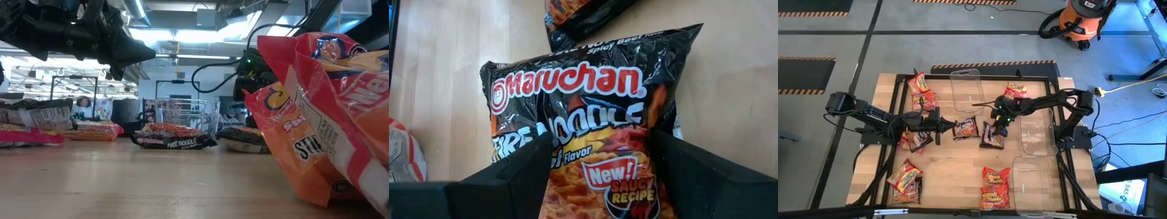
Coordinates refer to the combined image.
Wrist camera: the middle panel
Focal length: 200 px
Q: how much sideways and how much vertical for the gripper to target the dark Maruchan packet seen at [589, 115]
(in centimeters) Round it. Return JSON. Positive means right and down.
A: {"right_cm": -1, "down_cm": -2}
